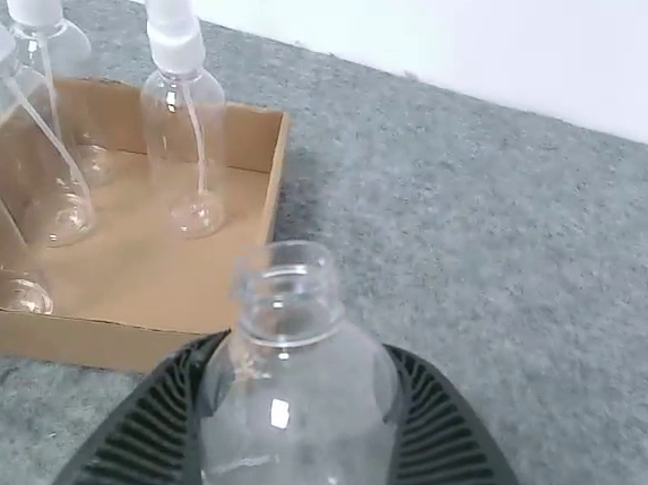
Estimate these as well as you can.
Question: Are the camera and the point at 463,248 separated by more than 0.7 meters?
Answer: No.

